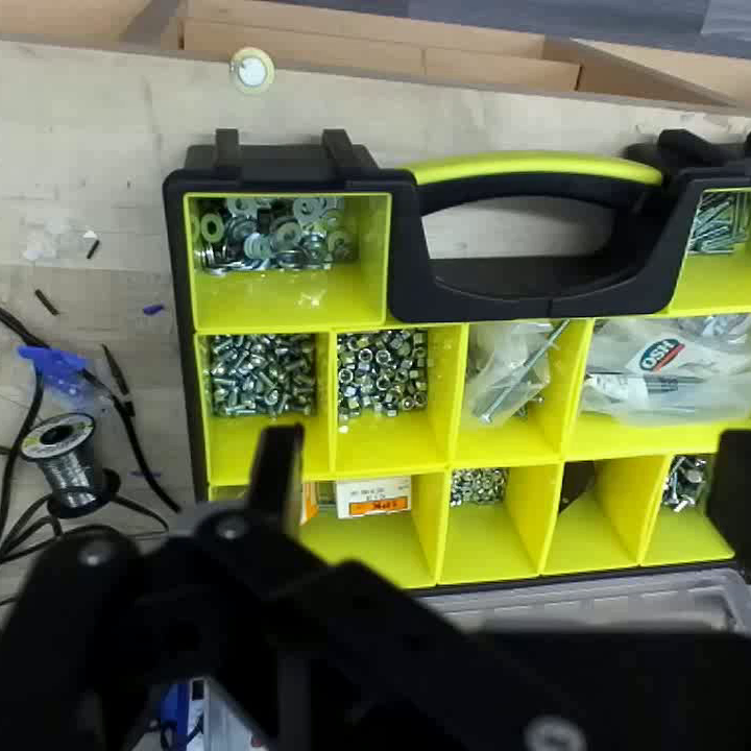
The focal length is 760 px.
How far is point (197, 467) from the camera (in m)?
0.488
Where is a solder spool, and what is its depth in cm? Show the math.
Pixel: (70, 463)
Opposite edges: (50, 417), (90, 512)
Span in pixels = √((90 − 50)² + (512 − 417)²) = 103 px
Physical span ≈ 7.5 cm
Depth = focal length × physical span / span in pixels = 760 × 7.5 / 103 = 55.3 cm
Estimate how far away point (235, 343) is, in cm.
53.1
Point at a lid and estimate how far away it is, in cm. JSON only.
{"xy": [622, 603], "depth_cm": 60.1}
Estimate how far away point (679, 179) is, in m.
0.439
